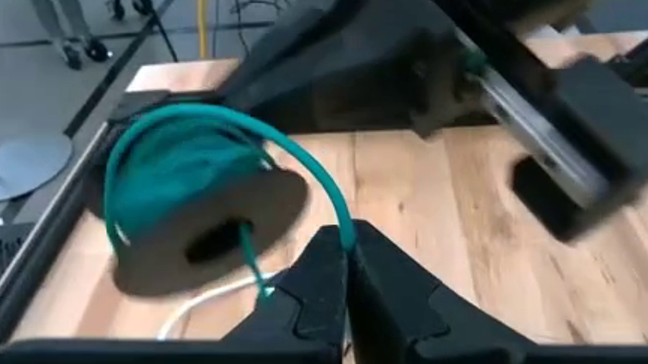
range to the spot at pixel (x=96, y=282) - 40.8 cm
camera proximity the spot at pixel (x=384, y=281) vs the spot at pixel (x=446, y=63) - the spot at pixel (x=384, y=281)
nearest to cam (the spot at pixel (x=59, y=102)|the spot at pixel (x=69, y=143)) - the spot at pixel (x=69, y=143)
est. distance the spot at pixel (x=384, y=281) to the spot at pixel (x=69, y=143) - 207.8 cm
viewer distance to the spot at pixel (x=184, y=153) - 14.5 cm
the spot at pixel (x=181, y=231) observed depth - 14.8 cm
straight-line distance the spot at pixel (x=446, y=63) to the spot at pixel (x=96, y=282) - 37.0 cm
